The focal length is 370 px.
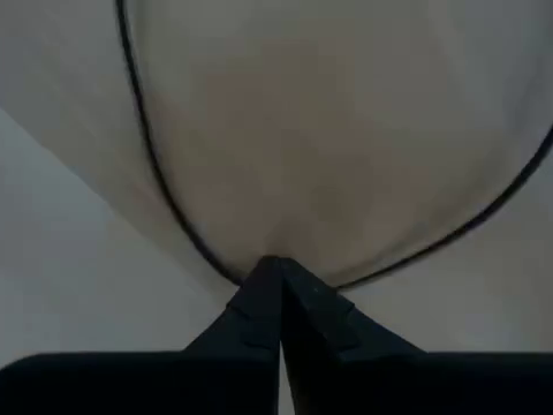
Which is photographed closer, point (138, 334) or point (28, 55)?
point (28, 55)

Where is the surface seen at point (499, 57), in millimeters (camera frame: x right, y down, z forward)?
(53, -36, 93)

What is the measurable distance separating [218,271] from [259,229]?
0.062 ft

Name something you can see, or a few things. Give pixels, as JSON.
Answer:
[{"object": "cord", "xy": [153, 159]}]

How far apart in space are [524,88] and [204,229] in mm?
90

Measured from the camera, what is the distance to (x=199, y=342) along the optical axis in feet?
0.20

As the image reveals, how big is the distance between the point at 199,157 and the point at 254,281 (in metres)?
0.04

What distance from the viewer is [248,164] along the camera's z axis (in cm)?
10.2

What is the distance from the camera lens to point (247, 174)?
103mm

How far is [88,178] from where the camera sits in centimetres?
10.4

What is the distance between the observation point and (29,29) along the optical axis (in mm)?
91

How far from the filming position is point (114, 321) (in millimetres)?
119

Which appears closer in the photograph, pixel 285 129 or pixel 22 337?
pixel 285 129

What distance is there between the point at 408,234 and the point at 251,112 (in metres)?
0.06

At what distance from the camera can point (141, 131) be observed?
0.10 m

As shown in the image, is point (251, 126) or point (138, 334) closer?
point (251, 126)

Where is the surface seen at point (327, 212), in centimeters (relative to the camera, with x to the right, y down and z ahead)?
(1.4, 0.1, 10.6)

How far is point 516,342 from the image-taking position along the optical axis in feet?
0.39
